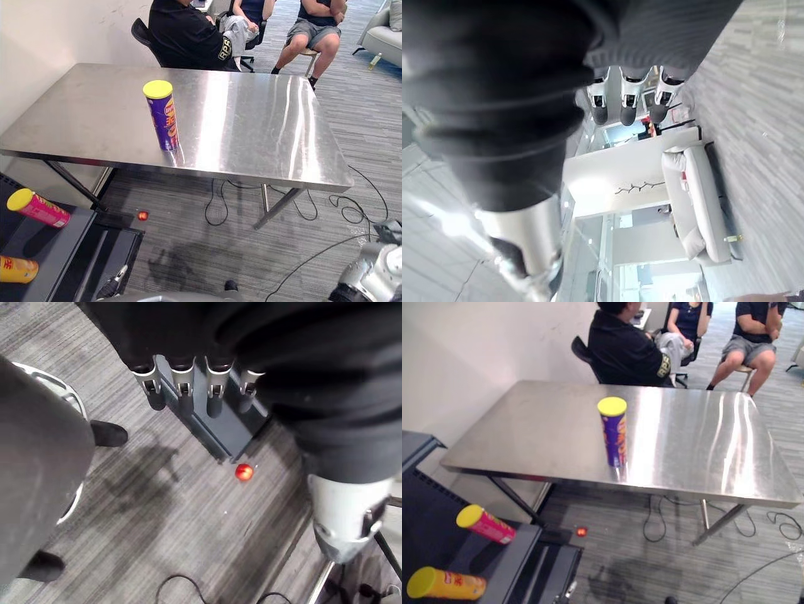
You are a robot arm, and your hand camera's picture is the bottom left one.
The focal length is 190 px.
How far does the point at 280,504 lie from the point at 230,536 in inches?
9.31

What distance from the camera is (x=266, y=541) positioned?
713 millimetres

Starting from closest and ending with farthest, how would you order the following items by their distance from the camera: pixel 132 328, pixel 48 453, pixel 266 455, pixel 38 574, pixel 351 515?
pixel 132 328 → pixel 351 515 → pixel 48 453 → pixel 38 574 → pixel 266 455

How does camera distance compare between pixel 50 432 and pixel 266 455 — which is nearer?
pixel 50 432

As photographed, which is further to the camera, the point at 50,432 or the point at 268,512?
the point at 268,512

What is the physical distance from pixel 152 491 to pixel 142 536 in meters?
0.135

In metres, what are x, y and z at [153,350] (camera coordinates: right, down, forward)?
(-0.023, -0.046, 0.082)

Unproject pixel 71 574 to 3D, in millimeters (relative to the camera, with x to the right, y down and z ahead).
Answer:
(-363, 309, 511)

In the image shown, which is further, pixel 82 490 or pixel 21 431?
pixel 82 490

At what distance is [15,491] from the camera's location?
0.363ft

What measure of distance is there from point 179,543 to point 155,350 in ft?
1.998

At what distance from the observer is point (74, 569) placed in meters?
0.513

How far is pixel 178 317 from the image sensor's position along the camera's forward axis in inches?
2.45

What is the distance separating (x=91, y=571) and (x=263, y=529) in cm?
55.6

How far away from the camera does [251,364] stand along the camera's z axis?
0.221 feet

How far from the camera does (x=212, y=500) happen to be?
63.6 centimetres

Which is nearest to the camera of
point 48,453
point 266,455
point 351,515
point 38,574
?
point 351,515

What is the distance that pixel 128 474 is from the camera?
1.813 feet

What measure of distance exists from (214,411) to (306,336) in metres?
0.126

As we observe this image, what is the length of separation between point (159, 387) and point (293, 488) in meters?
0.739

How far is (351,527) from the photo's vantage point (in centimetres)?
10.5

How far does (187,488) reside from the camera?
60.9 cm

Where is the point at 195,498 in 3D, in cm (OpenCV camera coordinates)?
(-3.5, 12.7, 61.7)
